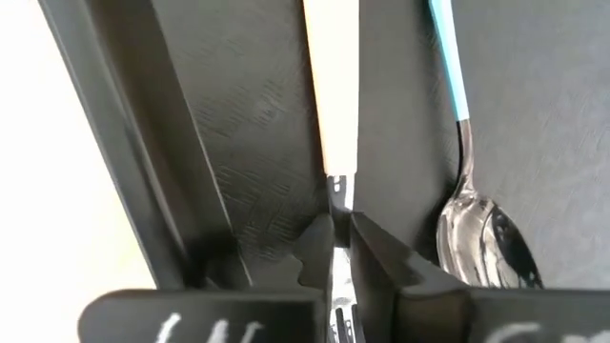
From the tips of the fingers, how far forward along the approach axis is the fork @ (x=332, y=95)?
0.3 inches
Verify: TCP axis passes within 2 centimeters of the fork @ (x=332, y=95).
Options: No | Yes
No
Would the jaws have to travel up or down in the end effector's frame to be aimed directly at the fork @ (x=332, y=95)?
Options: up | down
up
